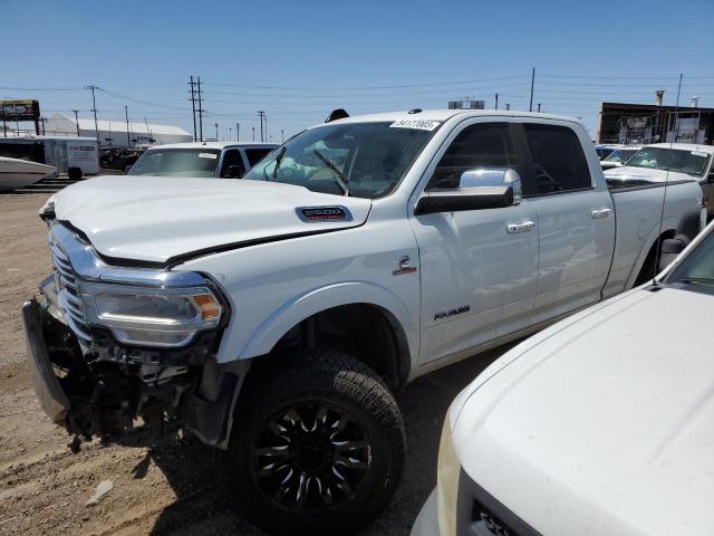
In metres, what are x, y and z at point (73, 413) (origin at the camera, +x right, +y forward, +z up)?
(-1.13, 2.11, -0.58)

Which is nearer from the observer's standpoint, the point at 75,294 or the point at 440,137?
the point at 75,294

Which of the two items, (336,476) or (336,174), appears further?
(336,174)

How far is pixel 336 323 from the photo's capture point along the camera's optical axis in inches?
113

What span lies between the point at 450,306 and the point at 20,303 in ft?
17.6

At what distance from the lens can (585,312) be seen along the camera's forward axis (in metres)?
2.33

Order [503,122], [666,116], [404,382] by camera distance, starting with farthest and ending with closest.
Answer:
[666,116] → [503,122] → [404,382]

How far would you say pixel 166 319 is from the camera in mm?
2000

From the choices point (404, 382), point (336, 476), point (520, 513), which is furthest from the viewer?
point (404, 382)

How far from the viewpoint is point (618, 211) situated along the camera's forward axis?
13.6 ft

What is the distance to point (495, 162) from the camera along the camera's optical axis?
3.53 m

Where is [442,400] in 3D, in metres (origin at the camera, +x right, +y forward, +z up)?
(0.62, 3.83, -0.95)

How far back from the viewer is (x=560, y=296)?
3791 millimetres

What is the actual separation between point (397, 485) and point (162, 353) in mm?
1234

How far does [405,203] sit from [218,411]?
1.41 meters

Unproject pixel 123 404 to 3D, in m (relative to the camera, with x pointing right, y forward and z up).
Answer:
(-0.94, 2.14, -0.55)

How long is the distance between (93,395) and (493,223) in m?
2.28

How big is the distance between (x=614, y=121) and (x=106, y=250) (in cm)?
4519

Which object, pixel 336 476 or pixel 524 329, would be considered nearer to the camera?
pixel 336 476

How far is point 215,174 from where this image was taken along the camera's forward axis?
8.08 m

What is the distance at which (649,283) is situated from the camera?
100.0 inches

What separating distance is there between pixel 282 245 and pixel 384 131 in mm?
1423

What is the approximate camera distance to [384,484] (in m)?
2.41
